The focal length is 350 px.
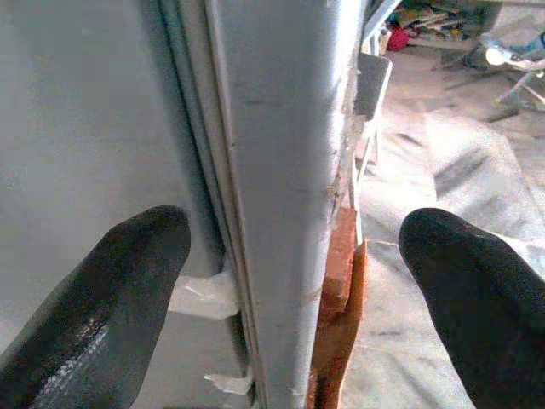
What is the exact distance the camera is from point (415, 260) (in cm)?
9.6

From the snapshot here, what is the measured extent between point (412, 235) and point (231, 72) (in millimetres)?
65

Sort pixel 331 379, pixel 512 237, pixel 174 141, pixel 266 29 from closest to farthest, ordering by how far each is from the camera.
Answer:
pixel 266 29, pixel 174 141, pixel 331 379, pixel 512 237

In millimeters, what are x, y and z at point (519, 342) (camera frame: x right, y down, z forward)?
(41, 23, 58)

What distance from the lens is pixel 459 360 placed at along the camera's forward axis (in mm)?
76

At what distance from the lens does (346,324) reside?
80.6 centimetres

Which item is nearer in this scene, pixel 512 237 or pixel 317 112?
pixel 317 112

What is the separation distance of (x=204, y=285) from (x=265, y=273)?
0.035 m

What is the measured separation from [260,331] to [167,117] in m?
0.111

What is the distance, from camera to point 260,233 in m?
0.103

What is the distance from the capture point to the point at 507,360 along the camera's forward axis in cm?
6.1

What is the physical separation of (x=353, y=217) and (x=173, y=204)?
0.756 metres

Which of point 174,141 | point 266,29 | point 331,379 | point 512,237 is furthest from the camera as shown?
point 512,237

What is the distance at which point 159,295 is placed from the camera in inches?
3.21

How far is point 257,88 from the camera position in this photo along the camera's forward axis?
0.238 feet

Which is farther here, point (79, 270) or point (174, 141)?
point (174, 141)

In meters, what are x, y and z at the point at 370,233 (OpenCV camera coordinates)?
(0.288, 0.092, 1.042)

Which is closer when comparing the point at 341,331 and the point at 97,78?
the point at 97,78

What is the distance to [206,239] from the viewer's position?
0.118 meters

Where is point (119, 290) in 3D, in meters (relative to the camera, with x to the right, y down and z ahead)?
(-0.028, 0.016, 0.062)

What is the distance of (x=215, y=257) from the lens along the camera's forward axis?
127 millimetres

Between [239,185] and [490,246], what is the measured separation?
59 millimetres

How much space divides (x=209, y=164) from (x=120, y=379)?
0.054 metres
